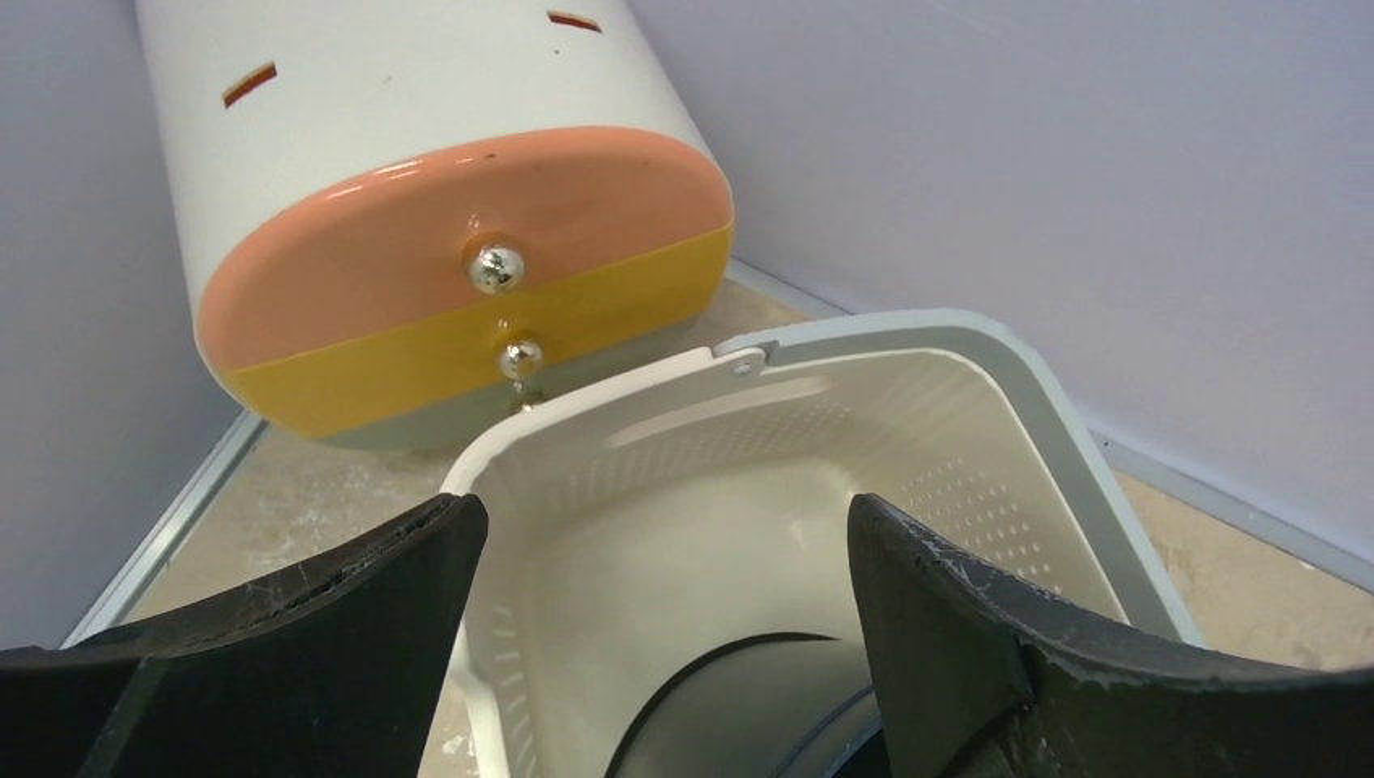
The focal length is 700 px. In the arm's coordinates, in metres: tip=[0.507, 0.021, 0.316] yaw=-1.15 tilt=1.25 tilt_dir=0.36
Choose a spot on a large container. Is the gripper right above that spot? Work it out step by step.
Large container: at (456, 214)
Where the gripper would land: (594, 628)
Error right in the image ≈ -0.065 m
Error up in the image ≈ 0.112 m
Image right, in the arm's axes = (cos(yaw), sin(yaw)) = (cos(-1.15), sin(-1.15)) = (0.408, -0.913)
Image up, in the arm's axes = (-sin(yaw), cos(yaw)) = (0.913, 0.408)
Move = error right · image right + error up · image up = -0.065 · (0.408, -0.913) + 0.112 · (0.913, 0.408) = (0.076, 0.105) m
Goal = tip + move = (0.507, 0.021) + (0.076, 0.105) = (0.583, 0.126) m
Length of the move = √(0.076² + 0.105²) = 0.130 m
Lined up (within 0.02 m)? 0.130 ≥ 0.02, so no
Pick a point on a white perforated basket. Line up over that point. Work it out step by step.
White perforated basket: at (613, 559)
Where the gripper would land: (594, 628)
Error right in the image ≈ 0.008 m
Error up in the image ≈ 0.040 m
Image right, in the arm's axes = (cos(yaw), sin(yaw)) = (cos(-1.15), sin(-1.15)) = (0.408, -0.913)
Image up, in the arm's axes = (-sin(yaw), cos(yaw)) = (0.913, 0.408)
Move = error right · image right + error up · image up = 0.008 · (0.408, -0.913) + 0.040 · (0.913, 0.408) = (0.040, 0.009) m
Goal = tip + move = (0.507, 0.021) + (0.040, 0.009) = (0.547, 0.030) m
Length of the move = √(0.040² + 0.009²) = 0.041 m
Lined up before moving (within 0.02 m)? 0.041 ≥ 0.02, so no
